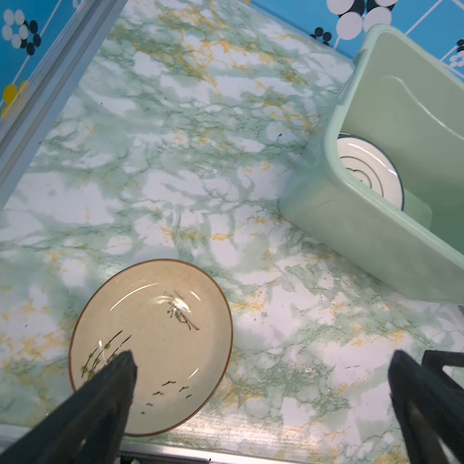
jaw tips to the cream plate at (158, 311) forward along the gripper's axis = 7.4 inches.
L/R of the cream plate at (158, 311) w.r.t. gripper = Left.
